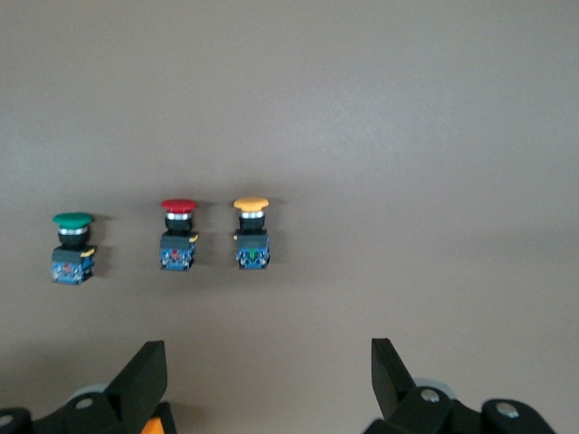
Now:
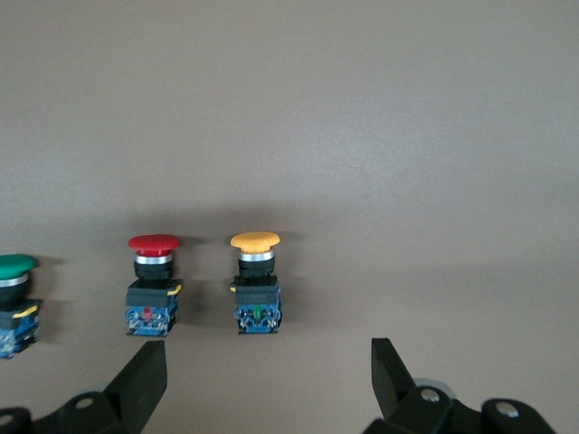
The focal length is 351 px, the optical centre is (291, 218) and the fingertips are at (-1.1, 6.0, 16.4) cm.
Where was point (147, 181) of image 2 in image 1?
[172, 160]
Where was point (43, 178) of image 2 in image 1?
[95, 157]
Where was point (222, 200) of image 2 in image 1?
[227, 174]
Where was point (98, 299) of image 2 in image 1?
[137, 245]
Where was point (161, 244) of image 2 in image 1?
[184, 205]
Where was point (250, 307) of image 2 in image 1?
[247, 250]
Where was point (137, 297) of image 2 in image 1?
[167, 242]
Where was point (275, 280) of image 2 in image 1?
[265, 232]
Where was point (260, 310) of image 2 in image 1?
[254, 252]
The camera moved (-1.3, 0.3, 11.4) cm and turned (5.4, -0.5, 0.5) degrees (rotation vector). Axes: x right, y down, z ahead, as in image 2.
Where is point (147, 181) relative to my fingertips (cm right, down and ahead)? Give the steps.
Match in image 1: (172, 160)
Lens distortion: small
With the camera's turn undone = (172, 160) rotated by (-5.4, 0.5, -0.5) degrees = (176, 195)
Disparity in x = 176 - 147 = 29 px
Pixels from centre = 176 - 291 = -115 px
Depth = (focal length * move right - pixels from centre * move ahead) / disparity = (351 * (-1.3) - (-115) * 11.4) / 29 = (-456.3 - (-1311)) / 29 = 854.7 / 29 = 29.5 cm
Right of the camera = (x - centre x) * depth / focal length = (147 - 291) * 29.5 / 351 = -12.1 cm
Down from the camera = (y - centre y) * depth / focal length = (181 - 218) * 29.5 / 351 = -3.1 cm
Offset = (right, down, depth) - fingertips = (-12.1, -3.1, 29.5) - (-1.1, 6.0, 16.4) = (-11.0, -9.1, 13.1) cm
Is that point where the fingertips would close? no
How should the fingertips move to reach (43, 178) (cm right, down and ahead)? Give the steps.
Match in image 1: (95, 157)
Lens distortion: small
With the camera's turn undone = (95, 157) rotated by (-5.4, 0.5, -0.5) degrees = (101, 193)
Disparity in x = 101 - 43 = 58 px
Pixels from centre = 101 - 291 = -190 px
Depth = (focal length * move right - pixels from centre * move ahead) / disparity = (351 * (-1.3) - (-190) * 11.4) / 58 = (-456.3 - (-2166)) / 58 = 1709.7 / 58 = 29.5 cm
Right of the camera ≈ -21.1 cm
Down from the camera ≈ -3.4 cm
Offset = (right, down, depth) - fingertips = (-21.1, -3.4, 29.5) - (-1.1, 6.0, 16.4) = (-20.0, -9.4, 13.1) cm
Is that point where the fingertips would close? no
